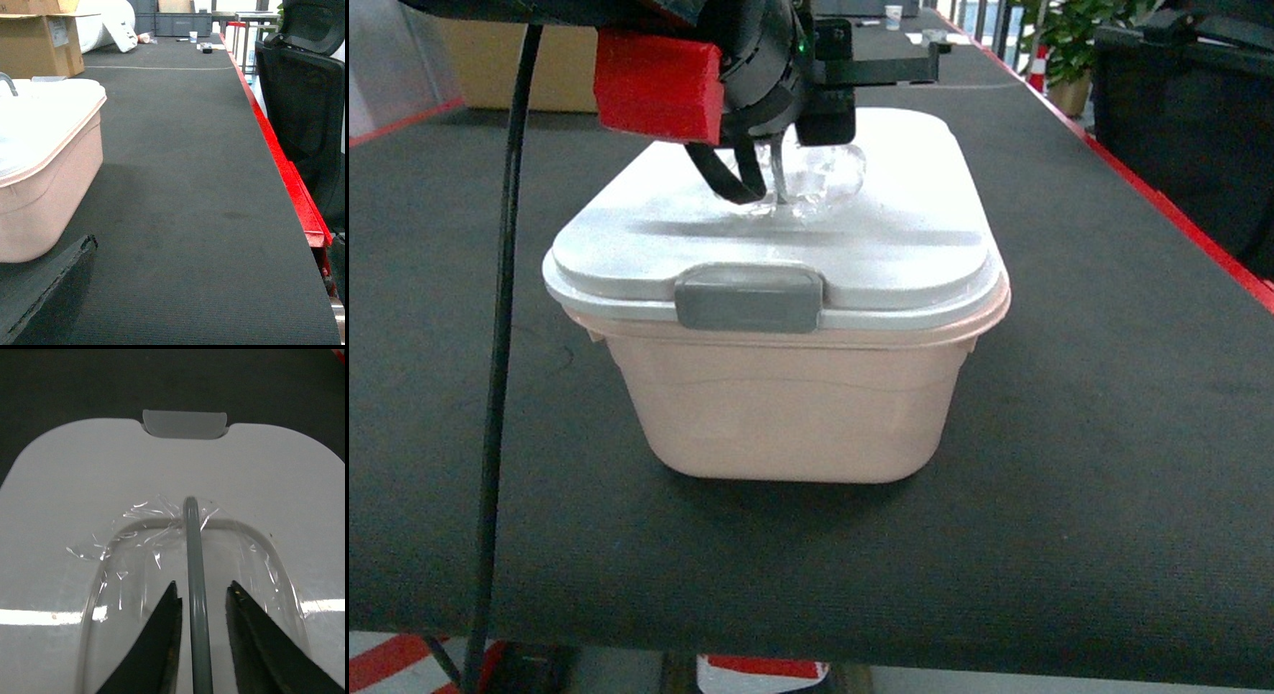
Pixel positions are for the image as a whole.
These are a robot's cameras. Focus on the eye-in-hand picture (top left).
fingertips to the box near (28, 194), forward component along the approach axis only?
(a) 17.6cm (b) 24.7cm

(a) 17.6cm

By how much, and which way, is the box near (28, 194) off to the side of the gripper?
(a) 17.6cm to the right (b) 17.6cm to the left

(b) 17.6cm to the left

